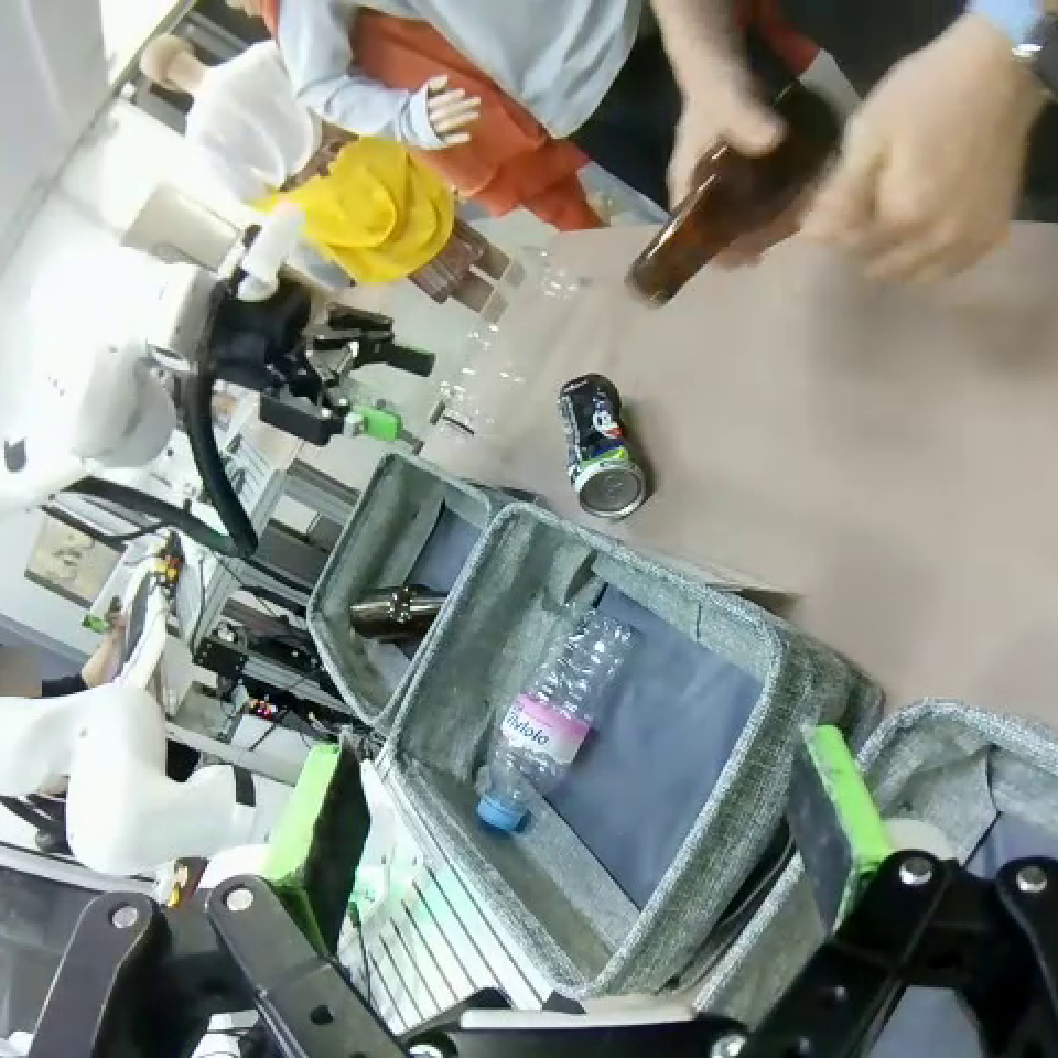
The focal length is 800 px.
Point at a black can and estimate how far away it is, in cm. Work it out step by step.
Location: (602, 448)
Edge pixels: (566, 459), (629, 438)
Size in pixels = √((629 − 566)² + (459 − 438)²) = 66 px
Actual size ≈ 5.3 cm
Depth = focal length × actual size / size in pixels = 800 × 5.3 / 66 = 64.2 cm
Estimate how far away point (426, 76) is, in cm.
97.9
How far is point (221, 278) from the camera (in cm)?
54.4
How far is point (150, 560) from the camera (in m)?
2.518
